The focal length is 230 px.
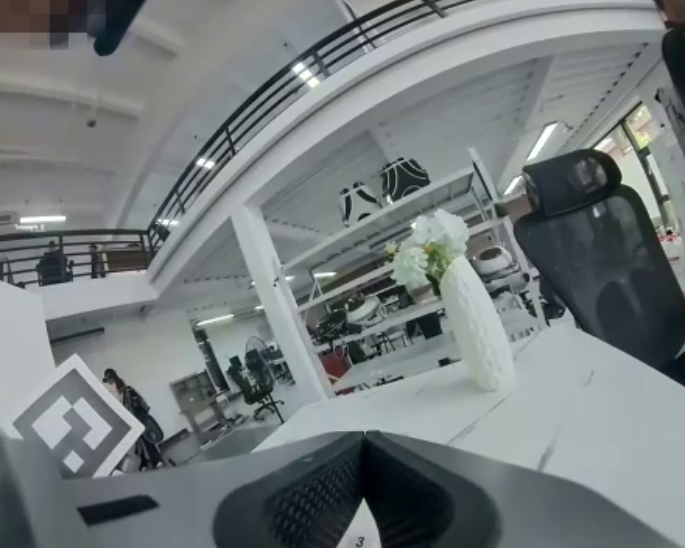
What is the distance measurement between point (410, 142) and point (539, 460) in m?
3.108

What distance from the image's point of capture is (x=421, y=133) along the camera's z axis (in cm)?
249.8

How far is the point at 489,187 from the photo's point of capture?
1418mm

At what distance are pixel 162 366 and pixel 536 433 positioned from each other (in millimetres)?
5410

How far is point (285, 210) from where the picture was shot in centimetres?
335.5

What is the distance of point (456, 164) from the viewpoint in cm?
341.9

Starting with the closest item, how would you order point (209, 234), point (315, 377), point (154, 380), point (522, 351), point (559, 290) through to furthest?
point (522, 351) < point (559, 290) < point (315, 377) < point (209, 234) < point (154, 380)

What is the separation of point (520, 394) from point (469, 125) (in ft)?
10.936

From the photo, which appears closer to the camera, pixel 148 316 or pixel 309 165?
pixel 309 165

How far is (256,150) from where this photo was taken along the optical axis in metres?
2.077

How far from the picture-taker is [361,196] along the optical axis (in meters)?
1.993

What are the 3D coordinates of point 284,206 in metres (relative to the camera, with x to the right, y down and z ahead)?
(-0.796, -0.930, 3.215)

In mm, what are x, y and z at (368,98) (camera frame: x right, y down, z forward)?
(171, -1395, 1694)

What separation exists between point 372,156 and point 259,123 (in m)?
1.401

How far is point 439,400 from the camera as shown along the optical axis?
32.9 cm

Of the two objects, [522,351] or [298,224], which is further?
[298,224]

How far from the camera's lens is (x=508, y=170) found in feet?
12.941

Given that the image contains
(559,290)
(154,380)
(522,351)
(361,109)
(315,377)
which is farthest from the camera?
(154,380)

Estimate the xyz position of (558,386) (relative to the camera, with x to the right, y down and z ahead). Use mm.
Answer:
(271, 132, 202)

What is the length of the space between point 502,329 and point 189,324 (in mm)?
5695

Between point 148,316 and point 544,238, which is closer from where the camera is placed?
point 544,238

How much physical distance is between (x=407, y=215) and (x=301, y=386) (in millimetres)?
1934

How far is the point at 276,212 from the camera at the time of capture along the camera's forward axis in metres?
3.296
